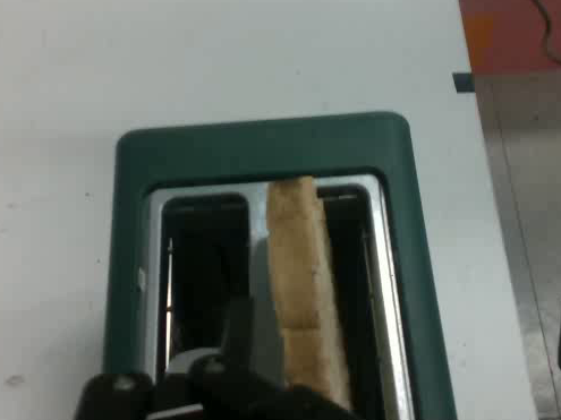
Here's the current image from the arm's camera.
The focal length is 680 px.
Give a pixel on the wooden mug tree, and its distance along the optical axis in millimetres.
no wooden mug tree visible
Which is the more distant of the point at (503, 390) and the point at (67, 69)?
the point at (67, 69)
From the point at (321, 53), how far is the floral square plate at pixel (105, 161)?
not in frame
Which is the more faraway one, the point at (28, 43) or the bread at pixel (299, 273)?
the point at (28, 43)
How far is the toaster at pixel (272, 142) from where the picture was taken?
around 258 mm
